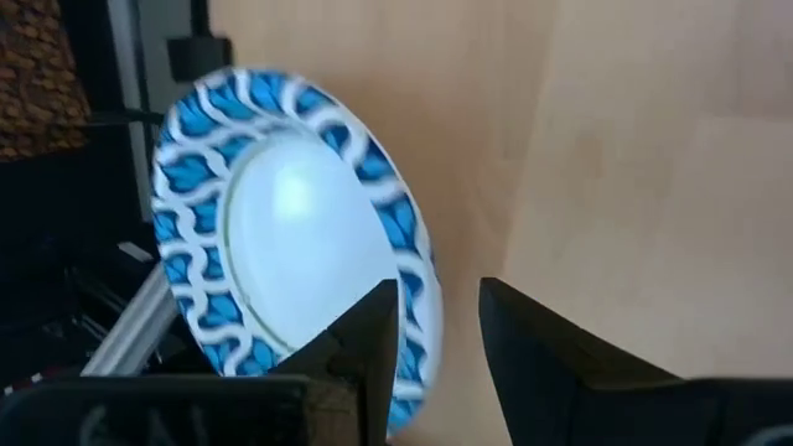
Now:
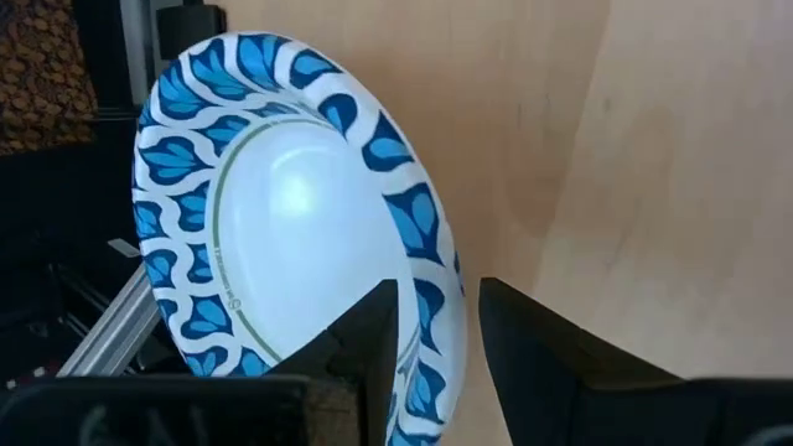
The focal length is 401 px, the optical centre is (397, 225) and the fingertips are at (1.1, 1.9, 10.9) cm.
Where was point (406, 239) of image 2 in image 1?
[391, 238]
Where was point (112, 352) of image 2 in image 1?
[132, 347]
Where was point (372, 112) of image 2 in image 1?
[361, 136]
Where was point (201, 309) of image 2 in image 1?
[215, 303]
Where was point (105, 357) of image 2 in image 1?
[127, 352]
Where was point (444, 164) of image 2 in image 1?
[420, 169]
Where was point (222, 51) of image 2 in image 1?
[235, 84]
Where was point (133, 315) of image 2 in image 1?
[153, 312]
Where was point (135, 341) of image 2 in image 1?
[155, 336]
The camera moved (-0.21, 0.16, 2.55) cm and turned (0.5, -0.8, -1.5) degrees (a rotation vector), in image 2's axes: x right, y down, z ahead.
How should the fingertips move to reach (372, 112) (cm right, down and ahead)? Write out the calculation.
Match in image 1: (361, 136)
Lens distortion: small
With the camera's turn undone = (361, 136) rotated by (-0.5, 0.8, 1.5) degrees = (369, 139)
Disparity in y = 139 - 112 = 27 px
Pixels from centre = 139 - 225 = -86 px
Depth = (focal length * move down - pixels from centre * move ahead) / disparity = (401 * 0.16 - (-86) * 2.55) / 27 = (64.16 - (-219.3)) / 27 = 283.46 / 27 = 10.5 cm
Right of the camera = (x - centre x) * depth / focal length = (372 - 397) * 10.5 / 401 = -0.7 cm
Down from the camera = (y - centre y) * depth / focal length = (112 - 225) * 10.5 / 401 = -3.0 cm
Offset = (right, down, depth) - fingertips = (-0.7, -3.0, 10.5) - (1.1, 1.9, 10.9) = (-1.8, -4.9, -0.4) cm
Between the fingers? no
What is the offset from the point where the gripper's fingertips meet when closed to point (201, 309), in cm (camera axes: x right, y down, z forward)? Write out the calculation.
Match in image 1: (215, 303)
Lens distortion: small
With the camera's turn undone = (215, 303) rotated by (-0.5, 0.8, 1.5) degrees = (219, 301)
Disparity in x = 219 - 201 = 18 px
Pixels from centre = 219 - 397 = -178 px
Depth = (focal length * move right - pixels from centre * move ahead) / disparity = (401 * (-0.21) - (-178) * 2.55) / 18 = (-84.21 - (-453.9)) / 18 = 369.69 / 18 = 20.5 cm
Right of the camera = (x - centre x) * depth / focal length = (201 - 397) * 20.5 / 401 = -10.0 cm
Down from the camera = (y - centre y) * depth / focal length = (309 - 225) * 20.5 / 401 = 4.3 cm
Offset = (right, down, depth) - fingertips = (-10.0, 4.3, 20.5) - (1.1, 1.9, 10.9) = (-11.1, 2.4, 9.6) cm
Between the fingers? no
